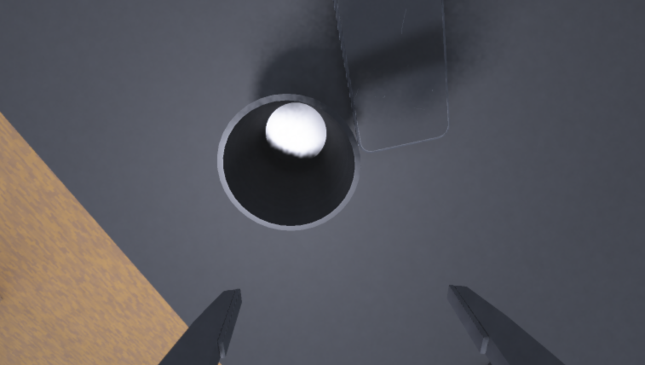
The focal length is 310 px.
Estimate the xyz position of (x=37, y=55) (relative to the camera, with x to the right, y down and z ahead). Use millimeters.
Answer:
(-201, -89, 212)

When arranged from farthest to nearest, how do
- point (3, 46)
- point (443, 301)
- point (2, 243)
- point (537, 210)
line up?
point (2, 243) → point (443, 301) → point (537, 210) → point (3, 46)

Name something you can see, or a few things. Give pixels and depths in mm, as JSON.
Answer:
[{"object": "cup", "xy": [289, 162], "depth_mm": 242}, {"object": "phone", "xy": [394, 62], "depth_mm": 216}]

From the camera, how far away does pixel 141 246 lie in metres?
0.271

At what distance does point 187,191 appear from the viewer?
0.254 metres

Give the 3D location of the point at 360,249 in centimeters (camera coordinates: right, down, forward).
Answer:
(3.4, 6.1, 28.0)

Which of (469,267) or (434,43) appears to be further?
(469,267)

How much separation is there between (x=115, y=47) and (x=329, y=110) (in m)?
0.171

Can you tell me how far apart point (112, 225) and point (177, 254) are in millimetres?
61

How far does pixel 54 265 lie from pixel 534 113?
1.712 meters

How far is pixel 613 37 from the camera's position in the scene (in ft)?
0.732

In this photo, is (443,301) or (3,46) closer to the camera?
(3,46)

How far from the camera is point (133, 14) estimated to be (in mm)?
206

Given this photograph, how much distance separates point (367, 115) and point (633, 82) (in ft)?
0.630

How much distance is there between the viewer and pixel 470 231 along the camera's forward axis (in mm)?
276

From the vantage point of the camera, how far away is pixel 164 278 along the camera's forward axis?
0.285 meters

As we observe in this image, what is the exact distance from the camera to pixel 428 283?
0.296m

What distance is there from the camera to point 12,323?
4.527ft
